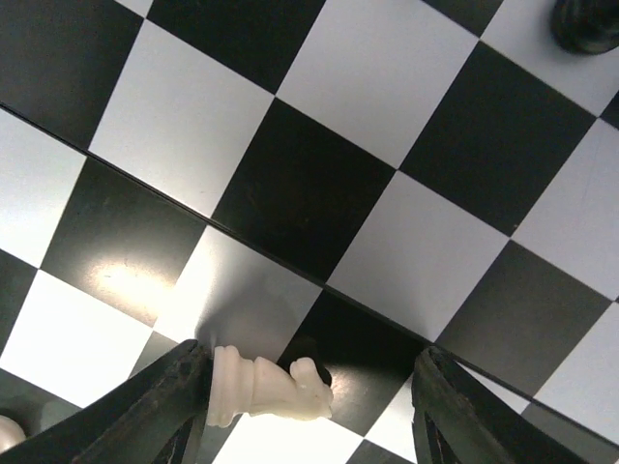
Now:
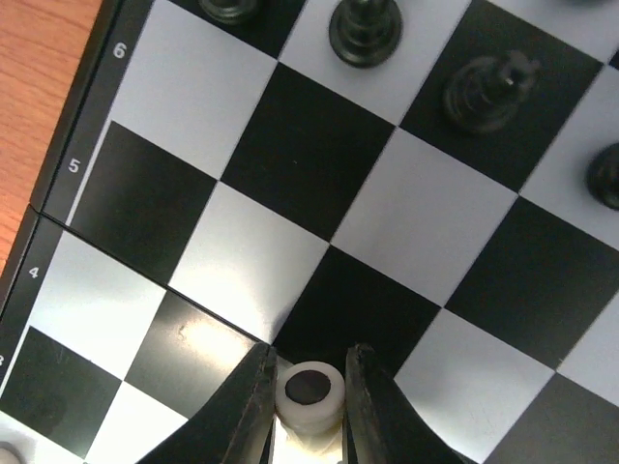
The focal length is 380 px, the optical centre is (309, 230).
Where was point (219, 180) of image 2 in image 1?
[145, 18]
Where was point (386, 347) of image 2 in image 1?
[336, 215]
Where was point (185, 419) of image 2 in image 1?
[113, 308]
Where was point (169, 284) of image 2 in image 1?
[90, 149]
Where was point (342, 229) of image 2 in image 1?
[288, 78]
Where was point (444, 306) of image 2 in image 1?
[399, 168]
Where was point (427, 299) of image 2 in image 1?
[382, 160]
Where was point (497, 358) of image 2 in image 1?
[452, 225]
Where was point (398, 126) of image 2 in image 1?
out of view
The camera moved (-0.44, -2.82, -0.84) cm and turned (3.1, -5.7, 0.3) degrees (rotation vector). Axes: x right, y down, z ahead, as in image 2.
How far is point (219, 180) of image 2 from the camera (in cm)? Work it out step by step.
Same point in image 1: (145, 18)
Lens distortion: small
With the camera's turn undone = (145, 18) rotated by (-3.1, 5.7, -0.3) degrees = (191, 52)
Parallax in y = 52 - 180 = -128 px
Pixels from centre = 52 - 230 = -178 px
Depth = (focal length × move down - pixels from centre × move ahead) / parallax = (380 × (-2.82) - (-178) × (-0.84)) / (-128) = (-1071.6 - 149.52) / (-128) = -1221.12 / (-128) = 9.5 cm
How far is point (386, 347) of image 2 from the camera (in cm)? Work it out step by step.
Same point in image 1: (336, 215)
Lens distortion: small
With the camera's turn undone = (336, 215) rotated by (-3.1, 5.7, -0.3) degrees = (374, 235)
Parallax in y = 235 - 347 = -112 px
Pixels from centre = 235 - 230 = 5 px
Depth = (focal length × move down - pixels from centre × move ahead) / parallax = (380 × (-2.82) - 5 × (-0.84)) / (-112) = (-1071.6 - (-4.2)) / (-112) = -1067.4 / (-112) = 9.5 cm
